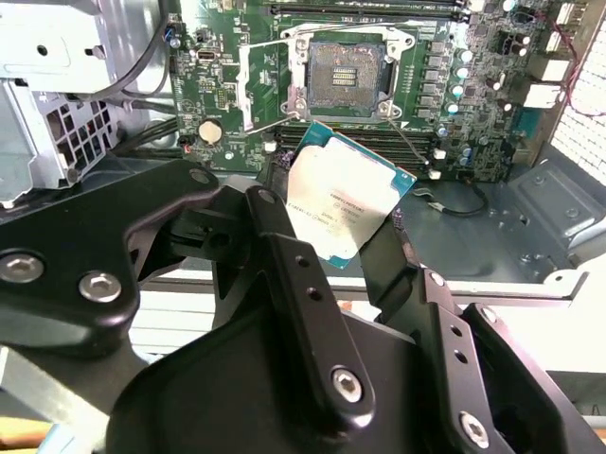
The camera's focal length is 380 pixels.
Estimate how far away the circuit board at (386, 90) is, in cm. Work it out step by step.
True size ~ 28.4 cm
Edge pixels: (173, 90), (523, 90)
Size in the image = 523 - 173 = 350 px
Depth = focal length * true size / size in the image = 380 * 28.4 / 350 = 30.8 cm
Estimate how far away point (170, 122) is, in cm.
34.2
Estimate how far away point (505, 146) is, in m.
0.326
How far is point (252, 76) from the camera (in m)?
0.305
